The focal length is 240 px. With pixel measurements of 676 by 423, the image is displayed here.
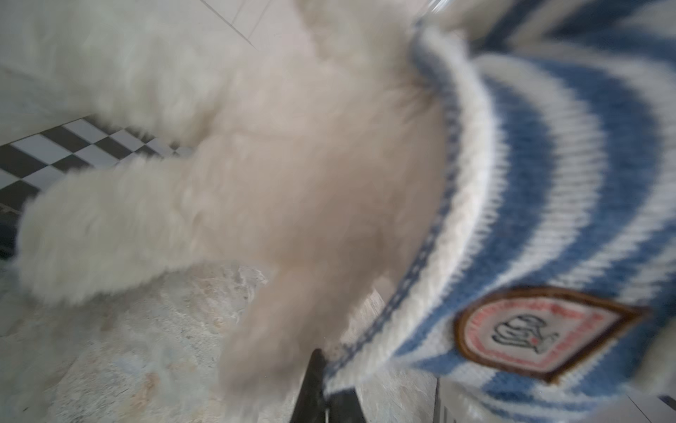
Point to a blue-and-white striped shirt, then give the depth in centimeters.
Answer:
(548, 164), 5.1 centimeters

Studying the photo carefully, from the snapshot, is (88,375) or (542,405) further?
(88,375)

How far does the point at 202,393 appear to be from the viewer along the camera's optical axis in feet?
0.754

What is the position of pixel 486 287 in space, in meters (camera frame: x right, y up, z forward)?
(0.036, -0.013, 0.052)

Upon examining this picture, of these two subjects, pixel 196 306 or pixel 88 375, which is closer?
pixel 88 375

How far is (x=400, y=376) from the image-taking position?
0.486m

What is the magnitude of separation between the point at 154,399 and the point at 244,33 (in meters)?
0.534

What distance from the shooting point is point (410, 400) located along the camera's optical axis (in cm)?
46.3

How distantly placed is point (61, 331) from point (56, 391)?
0.043 metres

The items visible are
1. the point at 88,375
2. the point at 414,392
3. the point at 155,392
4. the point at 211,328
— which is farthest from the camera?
the point at 414,392

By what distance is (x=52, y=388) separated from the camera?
0.167m

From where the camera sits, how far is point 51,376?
0.560 feet

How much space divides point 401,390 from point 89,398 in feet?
1.539

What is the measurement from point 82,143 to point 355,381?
35.9 cm

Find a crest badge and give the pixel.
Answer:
(530, 332)

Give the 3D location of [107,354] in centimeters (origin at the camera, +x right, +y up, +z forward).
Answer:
(-18.5, -10.1, 19.8)

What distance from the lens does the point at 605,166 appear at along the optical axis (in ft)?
0.162

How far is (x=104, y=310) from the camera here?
215 mm

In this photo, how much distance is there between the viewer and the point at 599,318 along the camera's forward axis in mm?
61
